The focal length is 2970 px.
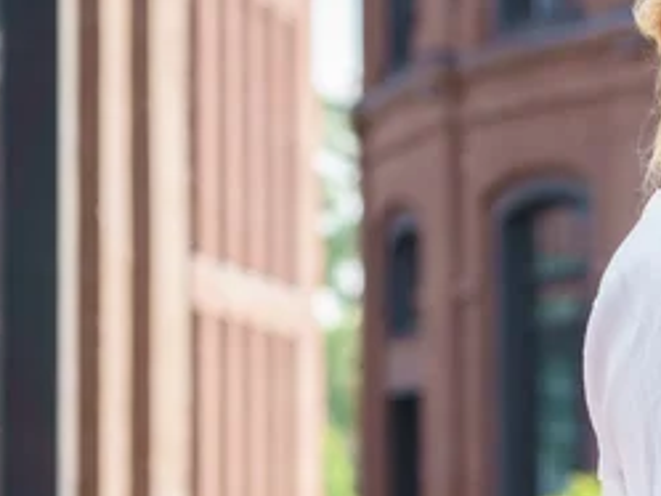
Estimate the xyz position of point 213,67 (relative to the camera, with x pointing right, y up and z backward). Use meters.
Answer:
(-2.40, 3.72, -61.47)

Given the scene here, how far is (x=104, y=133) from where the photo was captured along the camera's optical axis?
1506 cm

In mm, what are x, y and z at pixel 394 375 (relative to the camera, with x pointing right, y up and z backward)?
(791, -1584, -36905)

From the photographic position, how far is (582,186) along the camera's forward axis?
33.3m

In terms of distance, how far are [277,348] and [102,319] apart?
166 ft

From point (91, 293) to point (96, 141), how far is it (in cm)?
77

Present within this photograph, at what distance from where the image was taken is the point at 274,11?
66273 mm

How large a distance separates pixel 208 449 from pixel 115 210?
44755mm

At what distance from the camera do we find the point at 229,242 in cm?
6174

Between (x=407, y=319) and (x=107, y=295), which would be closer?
(x=107, y=295)

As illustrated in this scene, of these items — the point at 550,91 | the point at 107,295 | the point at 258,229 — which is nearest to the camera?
the point at 107,295

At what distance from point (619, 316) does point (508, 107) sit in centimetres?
3151

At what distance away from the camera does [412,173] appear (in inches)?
1432

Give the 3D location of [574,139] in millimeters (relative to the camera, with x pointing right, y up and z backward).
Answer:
(2752, 1228, -33412)

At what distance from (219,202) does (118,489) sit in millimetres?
46619

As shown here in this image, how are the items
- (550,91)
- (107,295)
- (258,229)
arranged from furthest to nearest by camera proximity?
(258,229) → (550,91) → (107,295)

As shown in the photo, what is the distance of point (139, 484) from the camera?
1543 centimetres

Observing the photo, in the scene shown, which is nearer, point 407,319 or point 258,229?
point 407,319

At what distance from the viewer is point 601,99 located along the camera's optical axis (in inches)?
1298

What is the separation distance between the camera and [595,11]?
33130 mm

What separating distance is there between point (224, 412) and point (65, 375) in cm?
4657

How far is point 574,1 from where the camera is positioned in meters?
34.1
